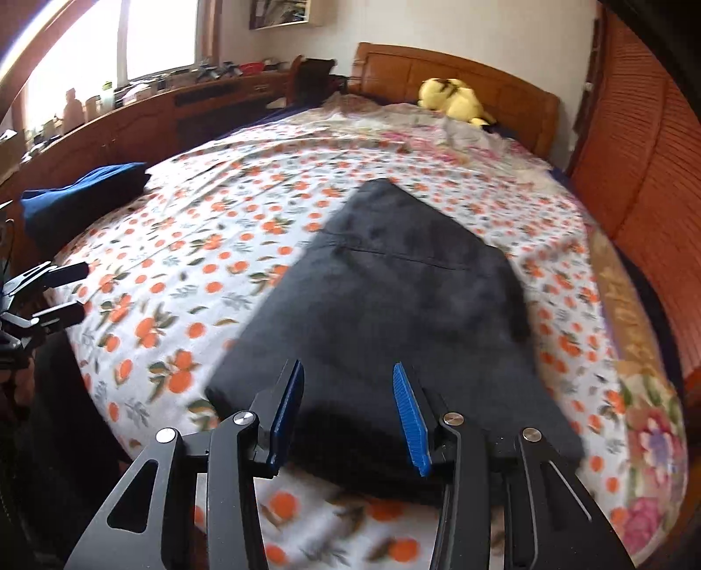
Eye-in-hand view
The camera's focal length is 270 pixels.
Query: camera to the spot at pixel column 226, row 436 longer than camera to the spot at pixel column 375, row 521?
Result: No.
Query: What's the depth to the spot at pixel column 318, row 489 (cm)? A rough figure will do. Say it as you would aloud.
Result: Seventeen centimetres.
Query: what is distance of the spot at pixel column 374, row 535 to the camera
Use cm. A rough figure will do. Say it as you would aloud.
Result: Fifteen centimetres.
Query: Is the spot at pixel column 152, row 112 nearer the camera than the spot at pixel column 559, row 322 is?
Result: No.
